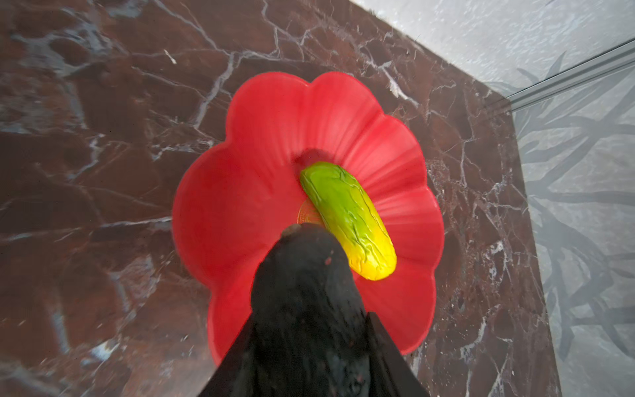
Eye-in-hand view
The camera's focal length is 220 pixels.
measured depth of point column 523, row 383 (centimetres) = 39.2
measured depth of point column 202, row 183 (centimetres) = 13.9
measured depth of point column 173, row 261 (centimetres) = 16.4
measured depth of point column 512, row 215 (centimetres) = 47.2
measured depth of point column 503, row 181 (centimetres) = 47.2
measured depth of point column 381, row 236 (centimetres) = 20.6
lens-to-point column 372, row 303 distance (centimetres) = 22.7
